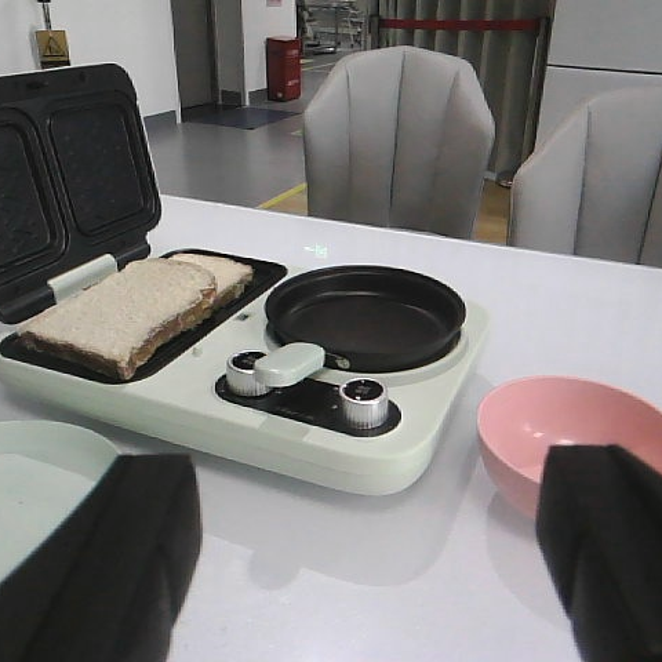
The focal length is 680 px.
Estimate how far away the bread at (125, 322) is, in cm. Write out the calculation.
Real size ≈ 13.4 cm
Endpoints: (62, 358), (212, 274)
Size in the image = √((212 - 62)² + (358 - 274)²) = 172 px
Distance = focal length · real size / size in the image = 680 · 13.4 / 172 = 53.0 cm
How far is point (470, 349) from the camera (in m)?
0.531
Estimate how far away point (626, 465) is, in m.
0.096
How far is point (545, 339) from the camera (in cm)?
67.6
